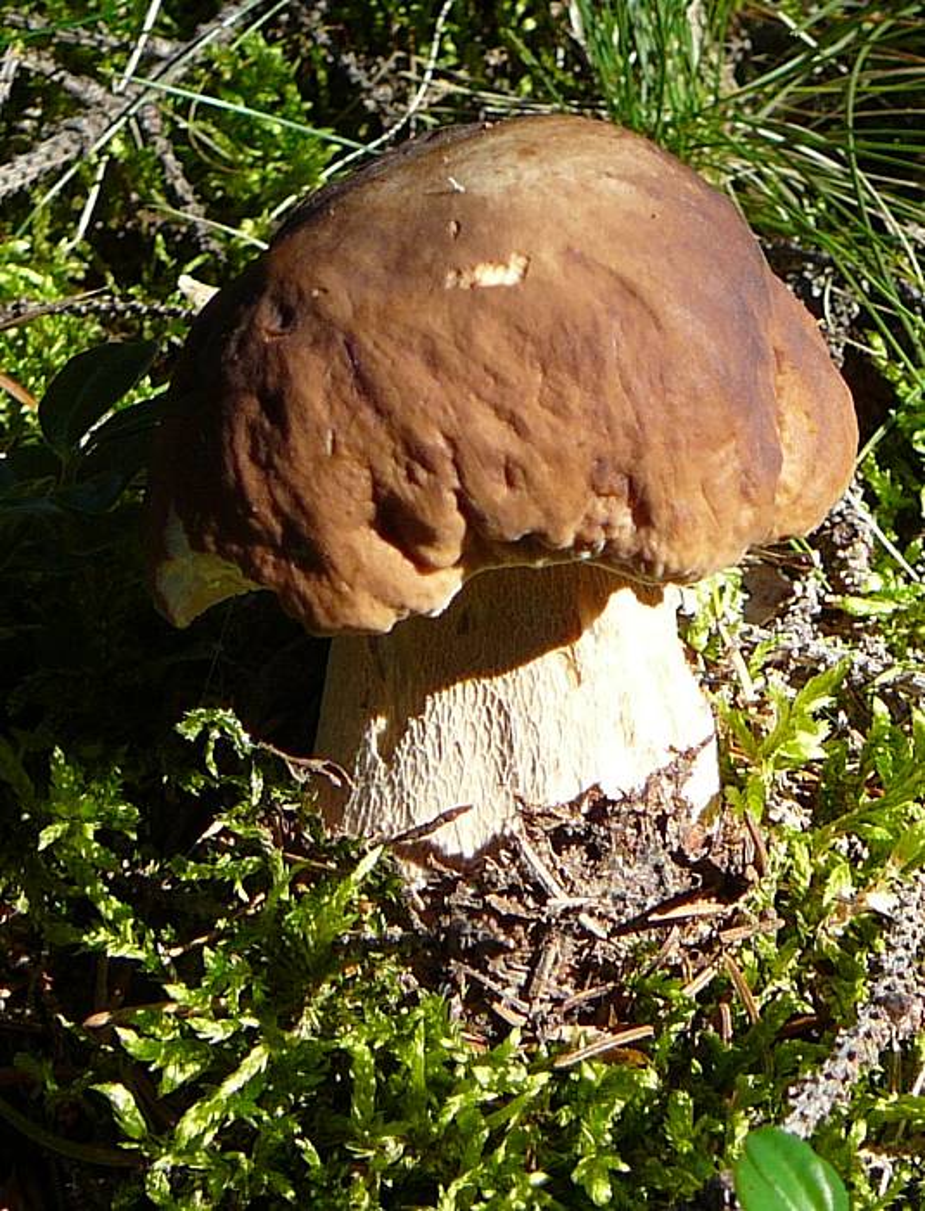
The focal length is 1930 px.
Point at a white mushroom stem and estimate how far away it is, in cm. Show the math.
Pixel: (510, 706)
Endpoints: (317, 751), (687, 665)
Span in the image = √((687 - 317)² + (751 - 665)²) = 380 px
True span ≈ 6.3 cm
Distance = focal length × true span / span in the image = 1930 × 6.3 / 380 = 32.0 cm
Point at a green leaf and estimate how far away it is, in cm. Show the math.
Pixel: (90, 390)
Endpoints: (45, 435), (151, 341)
Span in the image = √((151 - 45)² + (435 - 341)²) = 142 px
True span ≈ 2.6 cm
Distance = focal length × true span / span in the image = 1930 × 2.6 / 142 = 35.3 cm
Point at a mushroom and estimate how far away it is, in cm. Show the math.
Pixel: (495, 464)
Endpoints: (370, 832), (609, 127)
Span in the image = √((609 - 370)² + (832 - 127)²) = 744 px
True span ≈ 10.9 cm
Distance = focal length × true span / span in the image = 1930 × 10.9 / 744 = 28.3 cm
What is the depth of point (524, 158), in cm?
29.2
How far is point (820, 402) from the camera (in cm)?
30.3
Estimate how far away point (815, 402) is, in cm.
30.2
